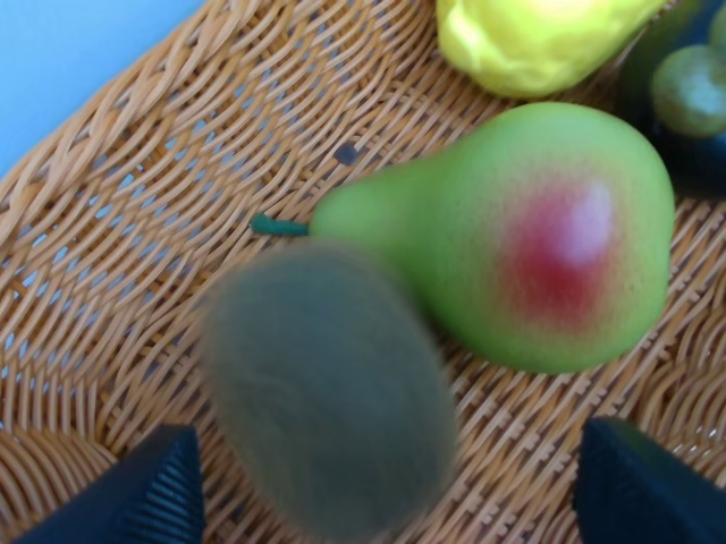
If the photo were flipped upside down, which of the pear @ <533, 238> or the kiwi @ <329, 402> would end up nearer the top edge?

the kiwi

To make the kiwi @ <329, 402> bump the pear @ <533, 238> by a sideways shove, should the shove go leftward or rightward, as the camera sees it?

rightward

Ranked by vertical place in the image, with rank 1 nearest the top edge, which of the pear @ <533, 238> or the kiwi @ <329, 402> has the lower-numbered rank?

the pear

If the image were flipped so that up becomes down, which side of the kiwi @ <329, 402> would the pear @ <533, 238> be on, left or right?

right

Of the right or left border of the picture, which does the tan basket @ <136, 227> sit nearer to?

left

